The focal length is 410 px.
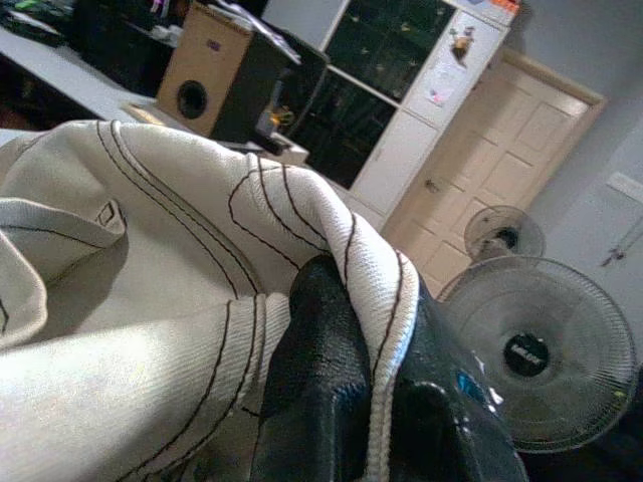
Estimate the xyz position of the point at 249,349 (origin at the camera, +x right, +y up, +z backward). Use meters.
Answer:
(-0.014, -0.021, -0.080)

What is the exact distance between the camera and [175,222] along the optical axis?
0.110 m

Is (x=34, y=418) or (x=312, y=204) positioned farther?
(x=312, y=204)

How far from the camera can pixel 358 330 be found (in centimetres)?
6.2

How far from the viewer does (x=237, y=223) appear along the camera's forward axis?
0.325ft

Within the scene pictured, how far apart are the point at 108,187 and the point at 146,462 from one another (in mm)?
75

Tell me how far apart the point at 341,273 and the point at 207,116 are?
1.148 meters

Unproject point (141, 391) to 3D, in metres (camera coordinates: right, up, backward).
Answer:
(-0.031, -0.025, -0.070)

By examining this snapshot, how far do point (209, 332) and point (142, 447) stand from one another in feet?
0.073

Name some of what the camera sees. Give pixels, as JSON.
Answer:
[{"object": "pale garment", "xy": [151, 302]}]

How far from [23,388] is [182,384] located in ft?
0.077

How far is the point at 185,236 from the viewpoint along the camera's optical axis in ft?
0.361

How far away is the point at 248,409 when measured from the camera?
0.257ft

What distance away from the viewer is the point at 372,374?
0.058 m

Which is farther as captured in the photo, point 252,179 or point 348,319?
point 252,179

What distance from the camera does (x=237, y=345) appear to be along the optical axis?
0.263 ft

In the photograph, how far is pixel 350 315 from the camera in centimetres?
6.4
